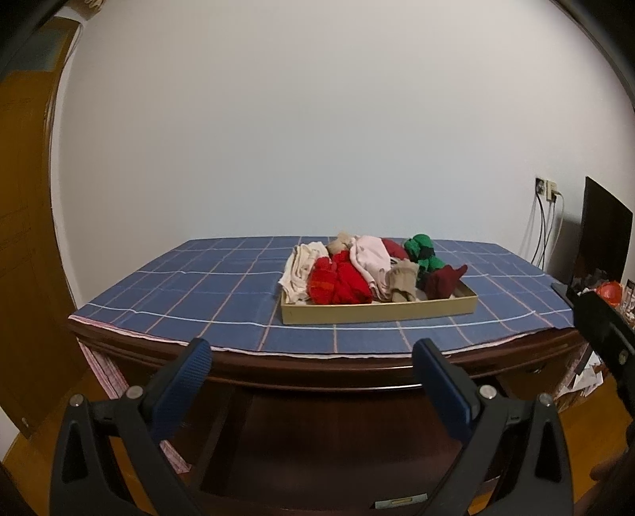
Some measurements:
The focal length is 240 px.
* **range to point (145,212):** 814 mm
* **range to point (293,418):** 330 mm
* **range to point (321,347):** 278 mm
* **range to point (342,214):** 772 mm
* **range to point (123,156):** 720 mm
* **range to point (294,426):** 318 mm
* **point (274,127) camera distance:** 675 mm
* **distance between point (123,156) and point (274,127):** 689 mm
